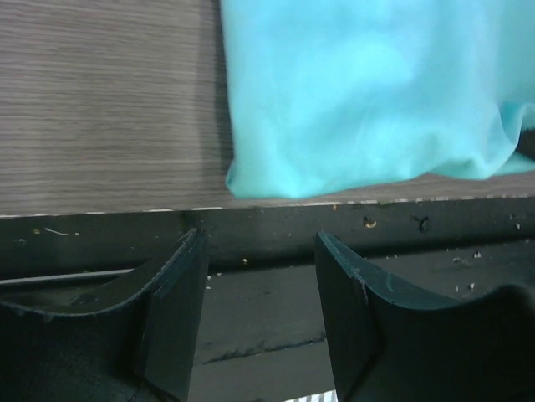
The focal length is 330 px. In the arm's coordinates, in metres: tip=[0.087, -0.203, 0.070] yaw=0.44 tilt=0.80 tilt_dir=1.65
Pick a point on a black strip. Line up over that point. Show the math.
Black strip: at (267, 222)
Where the gripper would land: (226, 217)
Offset right in the image: about 0.027 m
Offset up in the image: about -0.005 m
Image right, in the arm's axes = (cos(yaw), sin(yaw)) = (cos(0.44), sin(0.44)) = (0.905, 0.426)
Image up, in the arm's axes = (-sin(yaw), cos(yaw)) = (-0.426, 0.905)
Move = offset right * image right + offset up * image up = 0.027 * (0.905, 0.426) + (-0.005) * (-0.426, 0.905) = (0.027, 0.007) m
Goal = tip + move = (0.087, -0.203) + (0.027, 0.007) = (0.114, -0.196) m
Length of the move = sqrt(0.027^2 + 0.007^2) = 0.028 m
Lined up before the move (within 0.02 m)? 0.028 >= 0.02, so no
